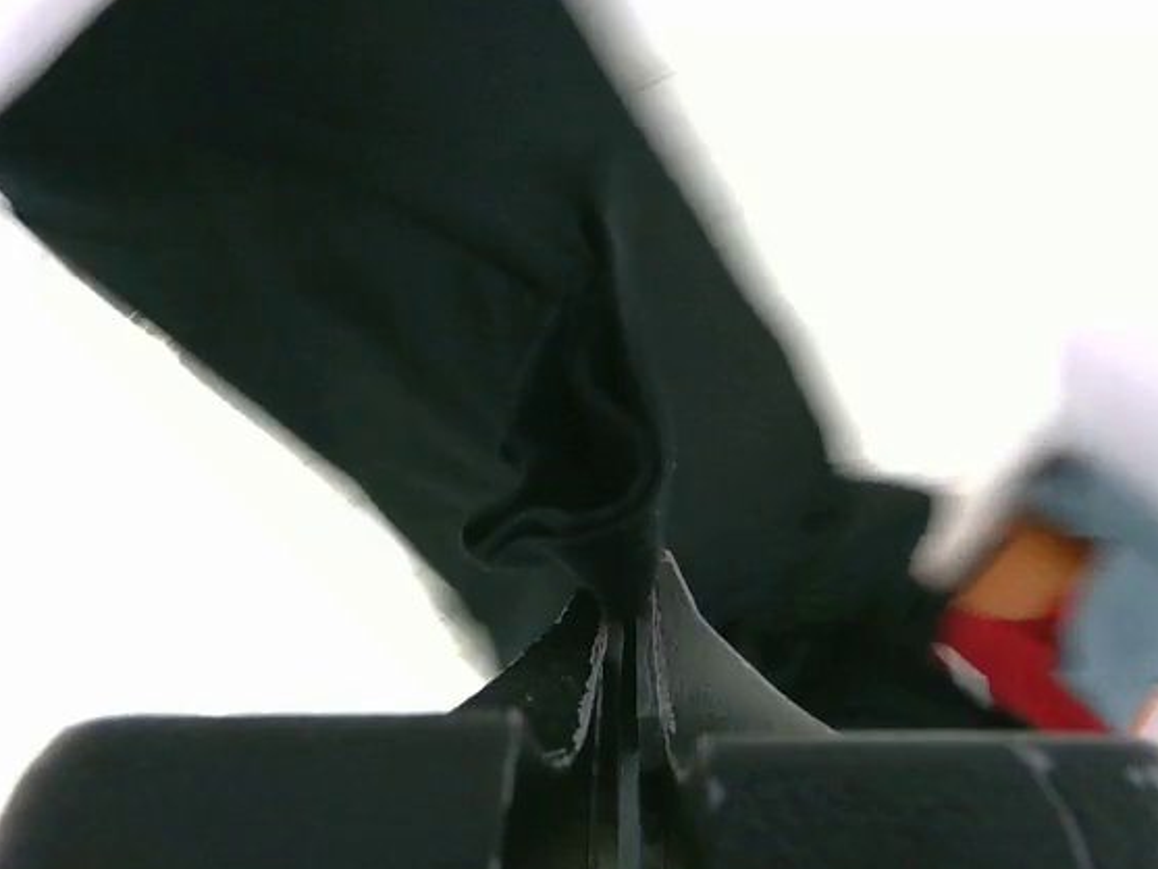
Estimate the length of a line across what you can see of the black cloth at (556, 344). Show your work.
Actual size ≈ 20.3 cm
Opposite edges: (394, 525), (687, 201)
Apparent size = √((687 - 394)² + (525 - 201)²) = 437 px
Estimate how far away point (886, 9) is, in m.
0.444
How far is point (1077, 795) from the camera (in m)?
0.031
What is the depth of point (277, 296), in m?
0.276
